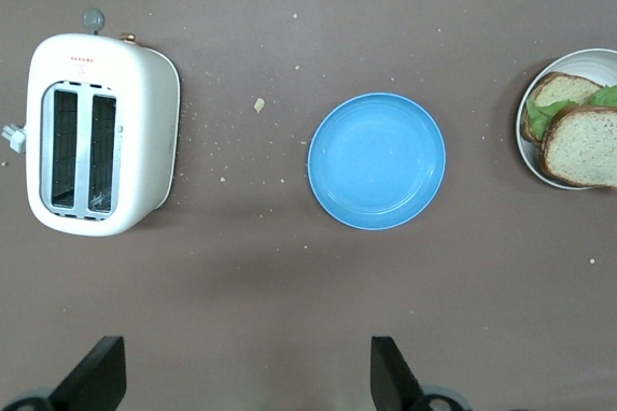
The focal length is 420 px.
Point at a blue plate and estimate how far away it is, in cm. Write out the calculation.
Location: (376, 153)
Edge pixels: (308, 161), (445, 161)
Size in pixels = 445 − 308 = 137 px
Real size ≈ 19.7 cm
Depth = focal length × real size ÷ size in pixels = 420 × 19.7 ÷ 137 = 60.4 cm
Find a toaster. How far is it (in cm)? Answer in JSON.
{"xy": [96, 139], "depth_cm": 46.8}
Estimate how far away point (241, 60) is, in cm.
58.9
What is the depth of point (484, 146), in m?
0.62
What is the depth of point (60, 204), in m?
0.47
